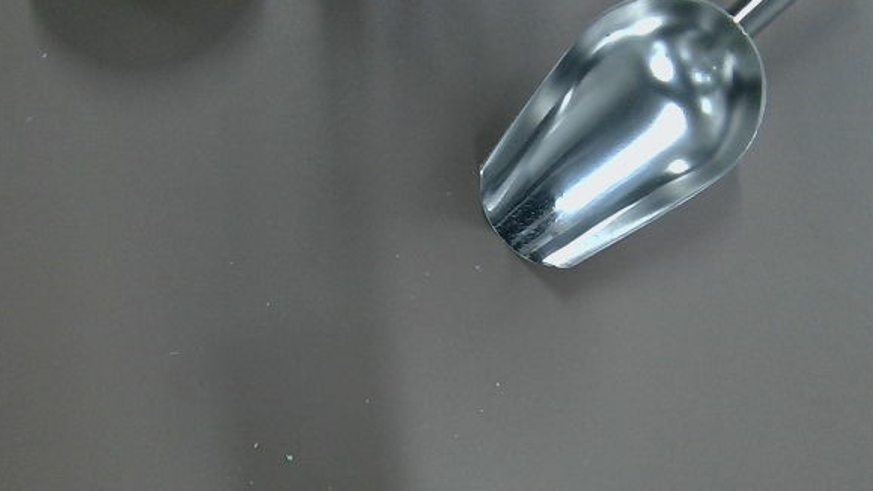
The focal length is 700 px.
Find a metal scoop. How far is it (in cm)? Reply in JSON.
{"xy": [647, 112], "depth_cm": 34.5}
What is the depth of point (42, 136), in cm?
38.5
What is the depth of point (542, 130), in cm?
35.0
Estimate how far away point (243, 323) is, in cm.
37.6
